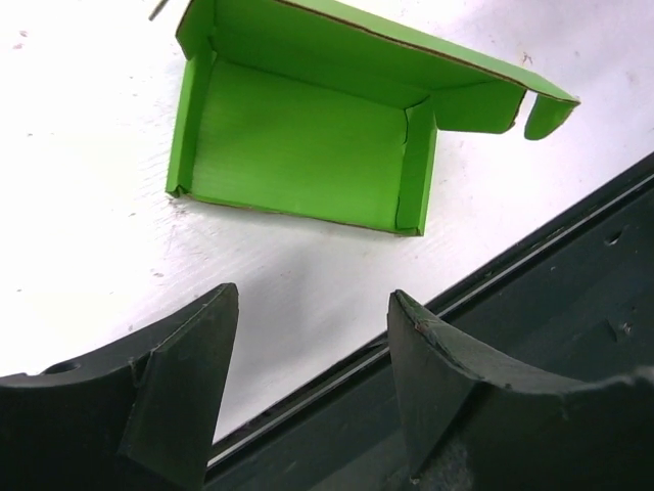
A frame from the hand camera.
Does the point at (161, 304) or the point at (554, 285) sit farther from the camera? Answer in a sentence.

When the point at (161, 304) and the point at (554, 285) are compared by camera distance, the farther is the point at (554, 285).

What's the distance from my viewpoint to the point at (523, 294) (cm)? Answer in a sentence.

From the lens, the point at (523, 294) is about 26.6 cm away.

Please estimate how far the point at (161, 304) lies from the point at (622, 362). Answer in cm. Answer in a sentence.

Measured in 3D, the distance from the point at (161, 304) to the point at (622, 362) is 31.9 cm.

